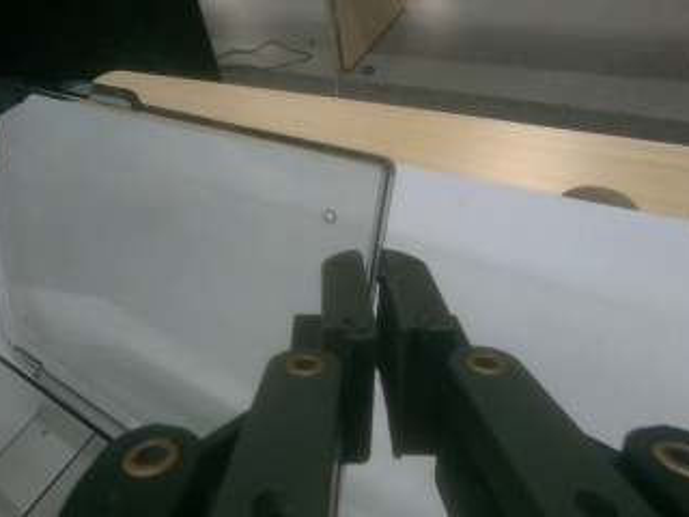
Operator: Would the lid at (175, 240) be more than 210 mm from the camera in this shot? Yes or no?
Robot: no
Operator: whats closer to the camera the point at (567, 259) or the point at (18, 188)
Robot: the point at (18, 188)
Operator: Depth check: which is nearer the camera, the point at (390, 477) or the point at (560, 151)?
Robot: the point at (390, 477)
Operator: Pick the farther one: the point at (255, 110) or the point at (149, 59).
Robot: the point at (149, 59)
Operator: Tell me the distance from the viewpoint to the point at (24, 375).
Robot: 217 mm
